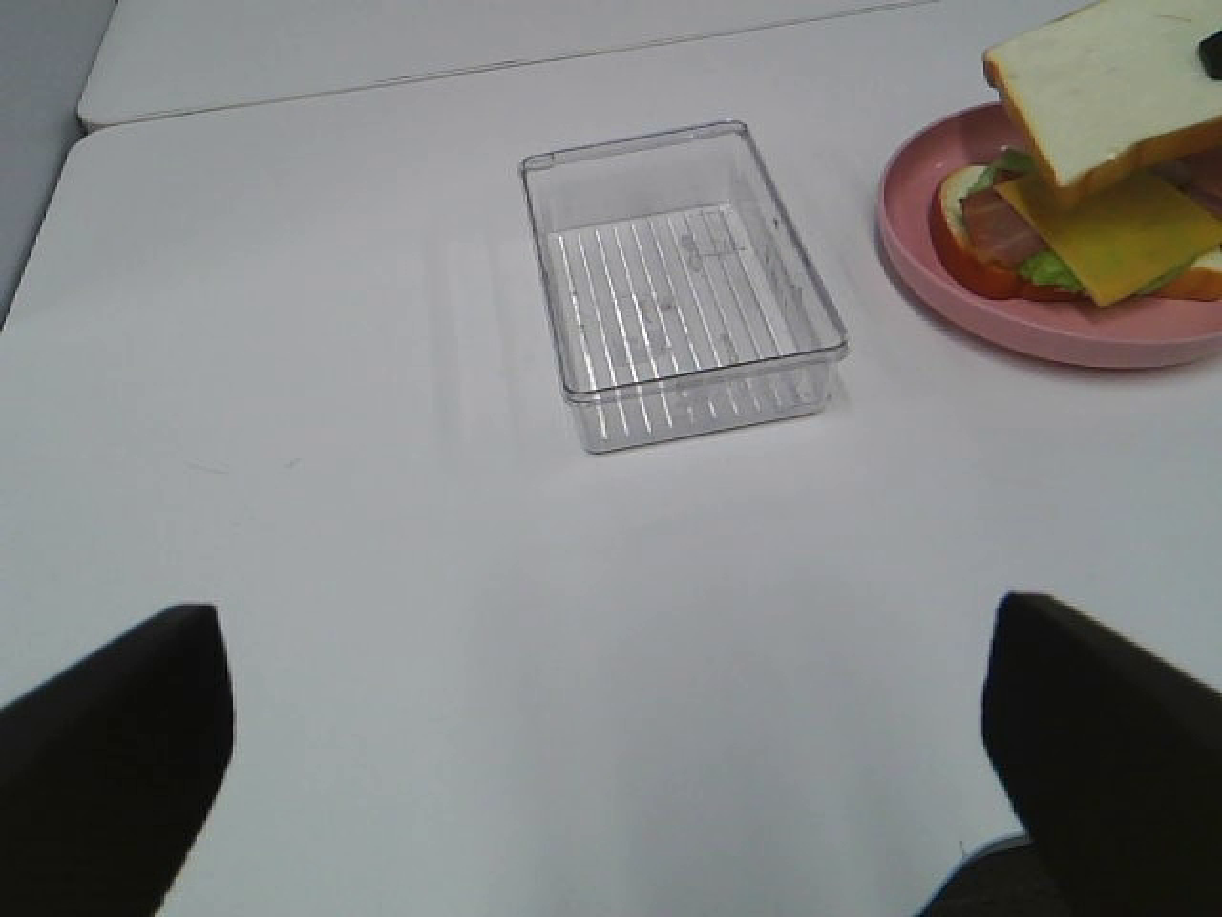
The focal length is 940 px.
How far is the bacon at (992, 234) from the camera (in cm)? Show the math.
Physical size ≈ 2.9 cm
Edges: (977, 250), (1014, 212)
Size in the image = √((1014 − 977)² + (250 − 212)²) = 53 px
Depth = focal length × physical size / size in the image = 940 × 2.9 / 53 = 51.4 cm
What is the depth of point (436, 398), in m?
0.491
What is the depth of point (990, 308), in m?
0.466
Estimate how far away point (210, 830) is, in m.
0.356
